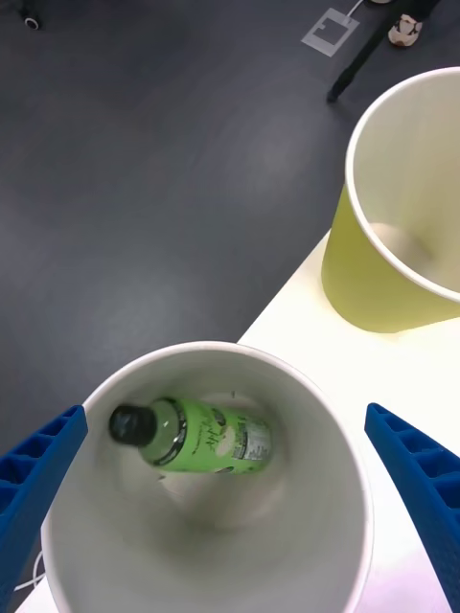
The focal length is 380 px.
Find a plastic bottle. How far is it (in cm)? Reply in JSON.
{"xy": [205, 445], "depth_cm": 31.4}
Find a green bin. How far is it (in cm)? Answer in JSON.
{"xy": [374, 287], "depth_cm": 34.0}
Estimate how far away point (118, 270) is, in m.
1.33
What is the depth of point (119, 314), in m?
1.29
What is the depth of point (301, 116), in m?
1.46
